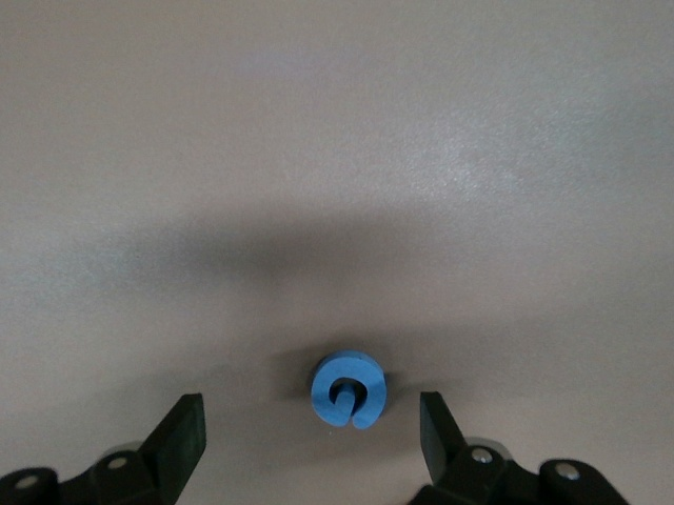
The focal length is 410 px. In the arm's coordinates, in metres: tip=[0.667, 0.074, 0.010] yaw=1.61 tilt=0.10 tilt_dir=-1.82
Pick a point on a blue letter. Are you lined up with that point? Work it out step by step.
Blue letter: at (350, 389)
Going straight down, the gripper lands at: (315, 393)
Gap right in the image ~ 0.015 m
Gap up in the image ~ 0.000 m
Image right, in the arm's axes = (cos(yaw), sin(yaw)) = (cos(1.61), sin(1.61)) = (-0.039, 0.999)
Image up, in the arm's axes = (-sin(yaw), cos(yaw)) = (-0.999, -0.039)
Move = gap right * image right + gap up * image up = 0.015 * (-0.039, 0.999) + 0.000 * (-0.999, -0.039) = (-0.001, 0.015) m
Target = tip + move = (0.667, 0.074) + (-0.001, 0.015) = (0.666, 0.089) m
Distance to move = sqrt((-0.001)**2 + 0.015**2) = 0.015 m
Lined up (within 0.02 m)? 0.015 < 0.02, so yes
